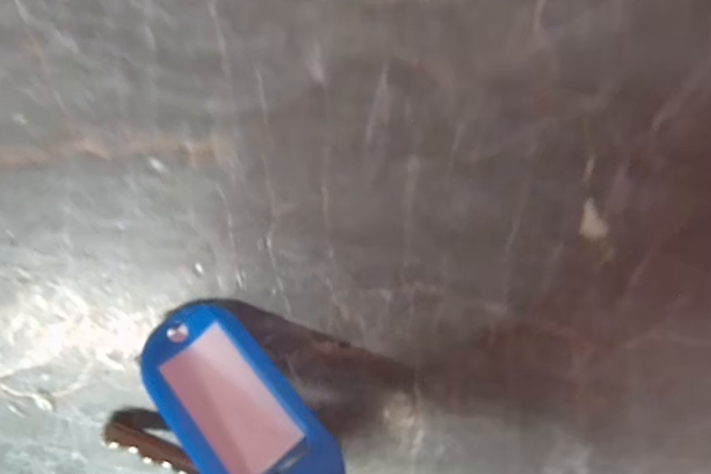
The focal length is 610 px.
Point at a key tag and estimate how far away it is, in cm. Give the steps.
Pixel: (259, 444)
Endpoints: (197, 468), (295, 390)
Size in pixels = sqrt((295 - 197)^2 + (468 - 390)^2) = 125 px
Real size ≈ 2.2 cm
Depth = focal length * real size / size in pixels = 610 * 2.2 / 125 = 10.7 cm
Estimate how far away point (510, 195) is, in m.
0.117
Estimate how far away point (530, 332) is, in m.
0.122
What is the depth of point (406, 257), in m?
0.120
